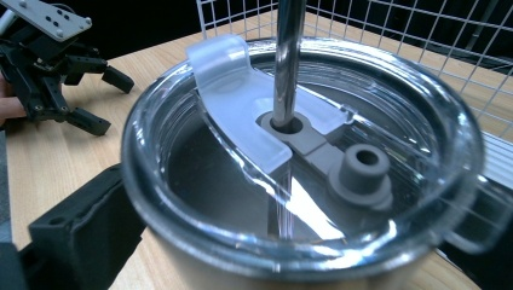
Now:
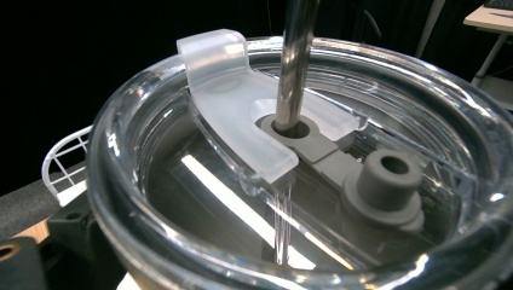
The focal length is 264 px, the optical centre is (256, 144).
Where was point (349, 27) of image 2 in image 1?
out of view
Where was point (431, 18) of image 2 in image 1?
out of view
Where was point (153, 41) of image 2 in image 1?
out of view
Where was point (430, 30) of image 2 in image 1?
out of view
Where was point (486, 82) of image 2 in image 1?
out of view
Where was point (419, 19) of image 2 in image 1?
out of view
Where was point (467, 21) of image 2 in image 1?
out of view
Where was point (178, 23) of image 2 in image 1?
out of view
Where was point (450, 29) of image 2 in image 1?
out of view
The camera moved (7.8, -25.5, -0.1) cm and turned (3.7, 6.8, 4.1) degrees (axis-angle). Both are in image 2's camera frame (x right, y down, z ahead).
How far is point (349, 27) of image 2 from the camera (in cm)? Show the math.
In image 1: out of view, so can't triangulate
Depth by eye ≈ 143.0 cm
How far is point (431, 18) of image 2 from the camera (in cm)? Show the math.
In image 1: out of view, so can't triangulate
Depth by eye ≈ 158.3 cm
